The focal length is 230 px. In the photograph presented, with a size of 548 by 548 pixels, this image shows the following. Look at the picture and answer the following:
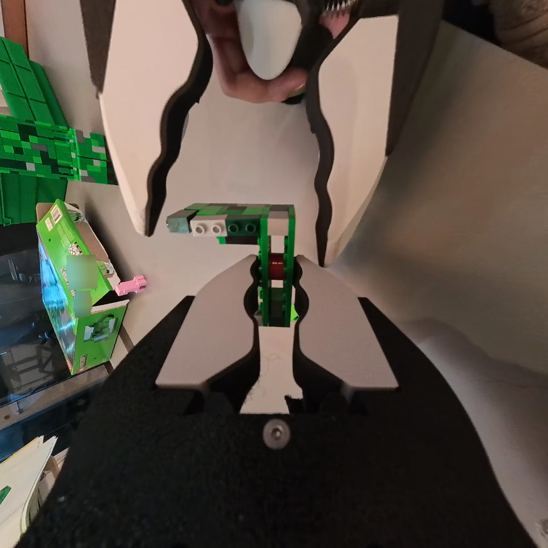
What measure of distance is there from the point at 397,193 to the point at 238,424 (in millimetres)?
149

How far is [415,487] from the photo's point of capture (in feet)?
0.139

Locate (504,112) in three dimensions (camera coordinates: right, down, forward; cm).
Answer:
(10.9, -7.7, 10.9)

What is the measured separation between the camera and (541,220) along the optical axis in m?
0.108

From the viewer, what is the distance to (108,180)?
0.348 metres

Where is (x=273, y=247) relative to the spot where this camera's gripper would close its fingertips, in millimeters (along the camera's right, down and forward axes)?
(-2, -15, 66)

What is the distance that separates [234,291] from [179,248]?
231 mm

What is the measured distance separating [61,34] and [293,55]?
0.545 m

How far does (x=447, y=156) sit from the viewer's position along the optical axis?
0.124 meters

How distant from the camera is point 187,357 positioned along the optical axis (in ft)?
0.229

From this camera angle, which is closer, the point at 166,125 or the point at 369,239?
the point at 166,125

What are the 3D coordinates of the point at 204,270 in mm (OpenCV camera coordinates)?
(-84, -5, 277)

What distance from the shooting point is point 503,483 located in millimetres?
138

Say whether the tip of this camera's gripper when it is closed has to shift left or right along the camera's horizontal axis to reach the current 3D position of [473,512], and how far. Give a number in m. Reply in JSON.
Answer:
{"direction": "right", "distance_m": 0.033}

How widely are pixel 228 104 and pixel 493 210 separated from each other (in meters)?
0.213

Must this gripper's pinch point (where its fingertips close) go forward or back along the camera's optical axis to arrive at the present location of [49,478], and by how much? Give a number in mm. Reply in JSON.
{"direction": "forward", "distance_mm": 198}

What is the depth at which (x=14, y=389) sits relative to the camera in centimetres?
288.0

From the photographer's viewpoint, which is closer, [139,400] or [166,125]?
[139,400]

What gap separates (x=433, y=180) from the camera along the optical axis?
0.130m

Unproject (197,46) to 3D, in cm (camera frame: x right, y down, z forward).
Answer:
(-2.6, -7.6, 7.7)

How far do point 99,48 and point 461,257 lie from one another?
0.605 ft

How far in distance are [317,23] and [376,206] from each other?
95mm

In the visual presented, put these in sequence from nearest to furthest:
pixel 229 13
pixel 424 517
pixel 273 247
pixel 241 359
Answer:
pixel 424 517, pixel 241 359, pixel 229 13, pixel 273 247

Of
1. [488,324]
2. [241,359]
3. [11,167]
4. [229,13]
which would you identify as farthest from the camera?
[11,167]

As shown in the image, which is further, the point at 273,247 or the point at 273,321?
the point at 273,247

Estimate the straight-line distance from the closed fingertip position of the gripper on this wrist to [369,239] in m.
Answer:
0.067

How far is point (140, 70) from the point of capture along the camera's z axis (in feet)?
0.261
